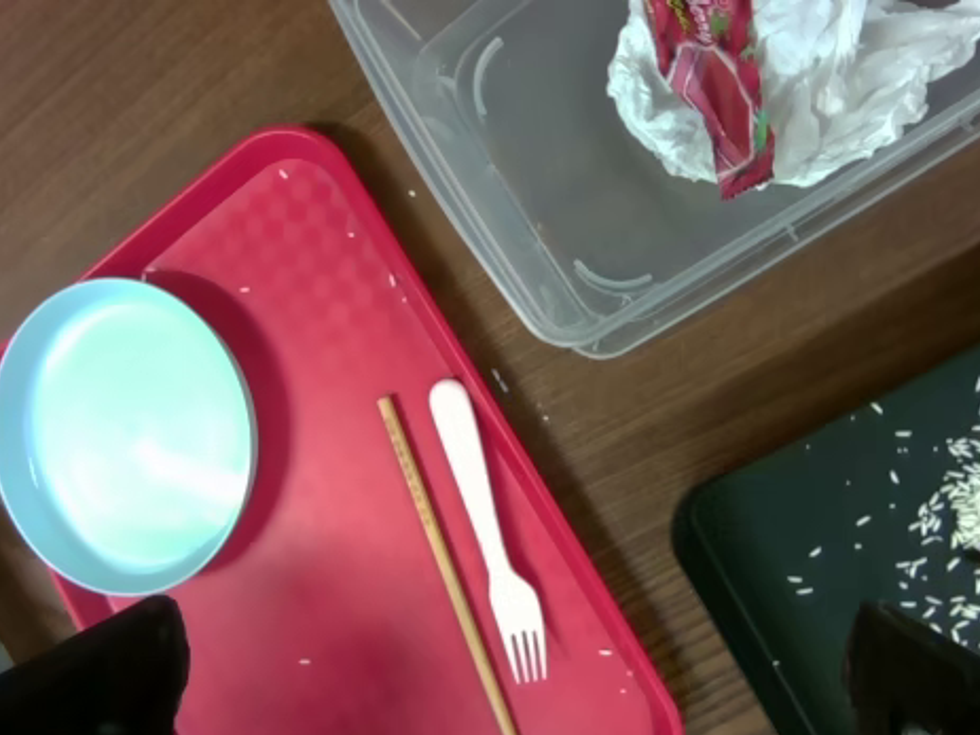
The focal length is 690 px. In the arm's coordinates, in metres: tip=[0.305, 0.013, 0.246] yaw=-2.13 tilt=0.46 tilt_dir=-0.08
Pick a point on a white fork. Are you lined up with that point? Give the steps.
White fork: at (517, 615)
Spot straight below the gripper: (631, 437)
Gap right in the image ≈ -0.058 m
Gap up in the image ≈ -0.094 m
Image right, in the arm's axes = (cos(yaw), sin(yaw)) = (cos(-2.13), sin(-2.13)) = (-0.531, -0.848)
Image up, in the arm's axes = (-sin(yaw), cos(yaw)) = (0.848, -0.531)
Move = gap right * image right + gap up * image up = -0.058 * (-0.531, -0.848) + (-0.094) * (0.848, -0.531) = (-0.049, 0.099) m
Target = tip + move = (0.305, 0.013) + (-0.049, 0.099) = (0.256, 0.112) m
Distance to move = sqrt((-0.049)^2 + 0.099^2) = 0.110 m
Lined up (within 0.02 m)? 0.110 >= 0.02, so no
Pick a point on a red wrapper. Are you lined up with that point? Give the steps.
Red wrapper: at (701, 54)
Spot straight below the gripper: (631, 437)
Gap right in the image ≈ 0.031 m
Gap up in the image ≈ 0.171 m
Image right, in the arm's axes = (cos(yaw), sin(yaw)) = (cos(-2.13), sin(-2.13)) = (-0.531, -0.848)
Image up, in the arm's axes = (-sin(yaw), cos(yaw)) = (0.848, -0.531)
Move = gap right * image right + gap up * image up = 0.031 * (-0.531, -0.848) + 0.171 * (0.848, -0.531) = (0.129, -0.117) m
Target = tip + move = (0.305, 0.013) + (0.129, -0.117) = (0.434, -0.104) m
Distance to move = sqrt(0.129^2 + (-0.117)^2) = 0.174 m
Lined up (within 0.02 m)? 0.174 >= 0.02, so no
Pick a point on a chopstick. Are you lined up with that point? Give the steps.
Chopstick: at (386, 401)
Spot straight below the gripper: (631, 437)
Gap right in the image ≈ -0.131 m
Gap up in the image ≈ 0.016 m
Image right, in the arm's axes = (cos(yaw), sin(yaw)) = (cos(-2.13), sin(-2.13)) = (-0.531, -0.848)
Image up, in the arm's axes = (-sin(yaw), cos(yaw)) = (0.848, -0.531)
Move = gap right * image right + gap up * image up = -0.131 * (-0.531, -0.848) + 0.016 * (0.848, -0.531) = (0.083, 0.103) m
Target = tip + move = (0.305, 0.013) + (0.083, 0.103) = (0.388, 0.116) m
Distance to move = sqrt(0.083^2 + 0.103^2) = 0.132 m
Lined up (within 0.02 m)? 0.132 >= 0.02, so no
